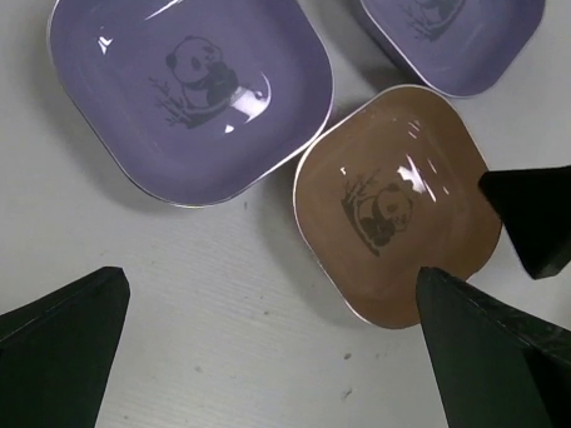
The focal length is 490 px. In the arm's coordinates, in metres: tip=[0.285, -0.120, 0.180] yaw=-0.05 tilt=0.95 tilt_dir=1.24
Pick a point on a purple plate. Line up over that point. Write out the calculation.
Purple plate: at (189, 54)
Where the gripper would land: (184, 252)
Error right in the picture ≈ 0.003 m
Error up in the picture ≈ 0.123 m
Picture right, in the arm's axes = (cos(yaw), sin(yaw)) = (cos(-0.05), sin(-0.05)) = (0.999, -0.050)
Picture up, in the arm's axes = (-sin(yaw), cos(yaw)) = (0.050, 0.999)
Move = error right · picture right + error up · picture up = 0.003 · (0.999, -0.050) + 0.123 · (0.050, 0.999) = (0.009, 0.123) m
Goal = tip + move = (0.285, -0.120) + (0.009, 0.123) = (0.294, 0.003) m
Distance to move = √(0.009² + 0.123²) = 0.123 m
Already lined up (within 0.02 m)? 0.123 ≥ 0.02, so no
